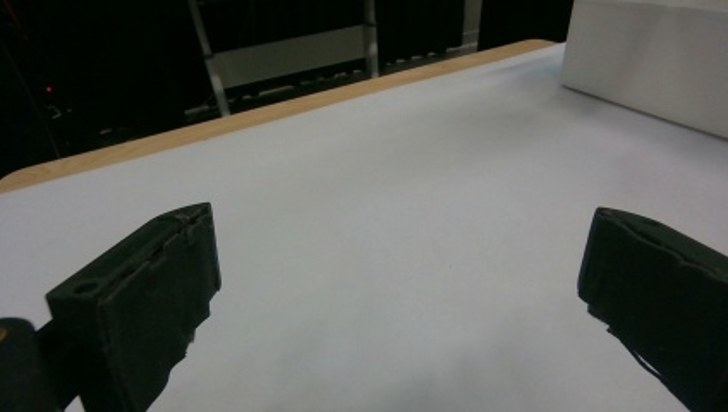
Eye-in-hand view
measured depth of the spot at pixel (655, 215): 24.4cm
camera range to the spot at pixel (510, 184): 28.1cm
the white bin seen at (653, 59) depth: 33.4cm
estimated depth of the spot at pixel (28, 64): 142.7cm
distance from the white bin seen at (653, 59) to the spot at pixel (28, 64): 194.4cm
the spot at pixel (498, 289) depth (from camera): 20.4cm
